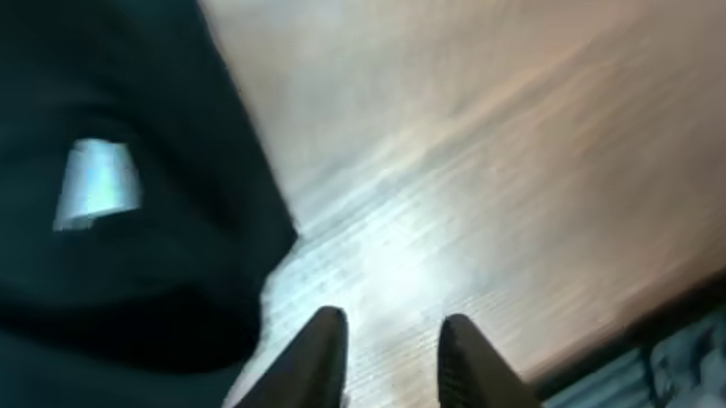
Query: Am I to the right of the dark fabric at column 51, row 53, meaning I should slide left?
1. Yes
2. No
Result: 1.
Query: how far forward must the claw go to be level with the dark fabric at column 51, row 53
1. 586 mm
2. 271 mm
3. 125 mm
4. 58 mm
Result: 3.
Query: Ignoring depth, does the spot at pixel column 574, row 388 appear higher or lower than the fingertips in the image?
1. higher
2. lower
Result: 2.
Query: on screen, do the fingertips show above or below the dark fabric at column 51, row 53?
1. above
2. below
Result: 2.
